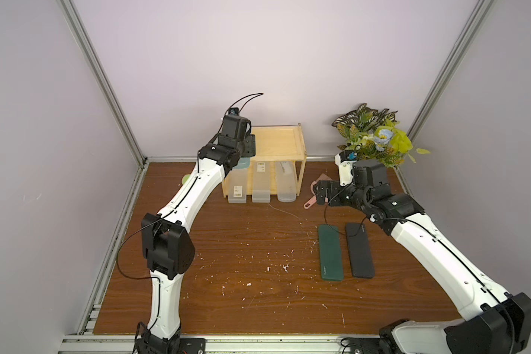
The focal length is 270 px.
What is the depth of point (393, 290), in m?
0.856
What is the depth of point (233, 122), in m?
0.670
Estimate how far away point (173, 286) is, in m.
0.588
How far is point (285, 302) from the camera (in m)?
0.837
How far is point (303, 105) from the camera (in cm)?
103.3
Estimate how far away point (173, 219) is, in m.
0.534
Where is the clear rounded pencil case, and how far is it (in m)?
(285, 171), 1.146 m
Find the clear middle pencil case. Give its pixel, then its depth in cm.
(261, 171), 113.4 cm
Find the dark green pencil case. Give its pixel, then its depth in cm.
(330, 250), 94.7 cm
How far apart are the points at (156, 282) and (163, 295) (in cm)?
3.2
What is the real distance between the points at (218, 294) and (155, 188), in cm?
52.8
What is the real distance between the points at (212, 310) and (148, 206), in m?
0.500
